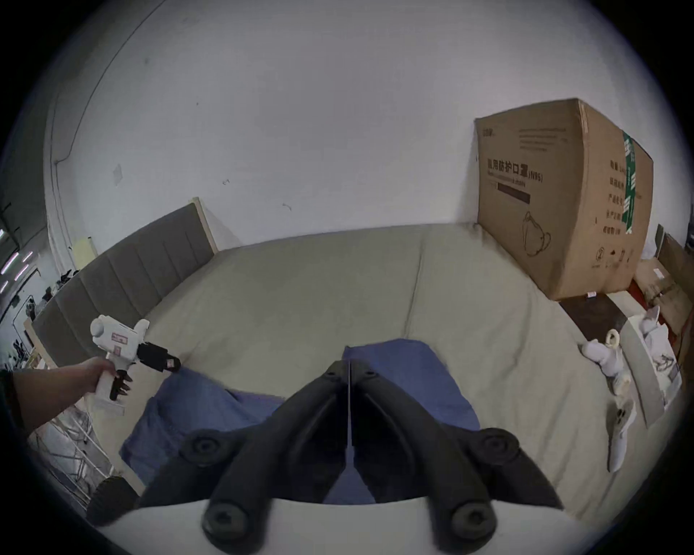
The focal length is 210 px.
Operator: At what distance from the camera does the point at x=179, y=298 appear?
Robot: I'd estimate 689 mm.
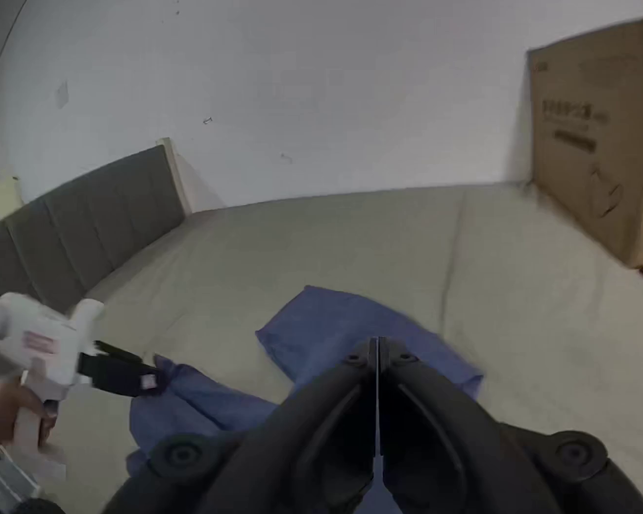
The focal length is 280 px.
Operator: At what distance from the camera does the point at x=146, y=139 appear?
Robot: I'd estimate 1186 mm.
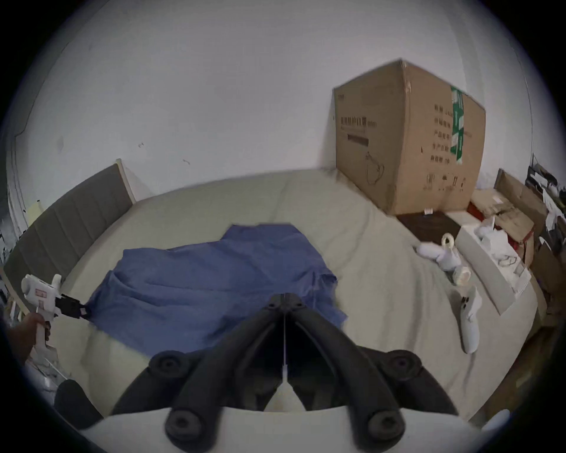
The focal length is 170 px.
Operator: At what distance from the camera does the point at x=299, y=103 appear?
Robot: I'd estimate 768 mm.
